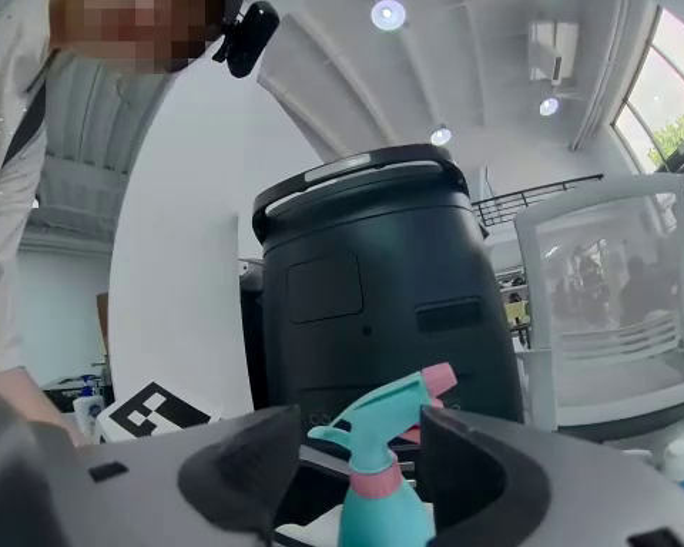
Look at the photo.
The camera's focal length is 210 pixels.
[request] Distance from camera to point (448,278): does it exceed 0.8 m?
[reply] no
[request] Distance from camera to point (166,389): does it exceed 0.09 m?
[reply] yes
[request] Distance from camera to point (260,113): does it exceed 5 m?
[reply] no
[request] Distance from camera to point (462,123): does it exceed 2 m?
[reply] yes
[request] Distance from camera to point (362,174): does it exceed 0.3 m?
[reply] yes
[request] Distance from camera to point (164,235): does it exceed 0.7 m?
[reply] no
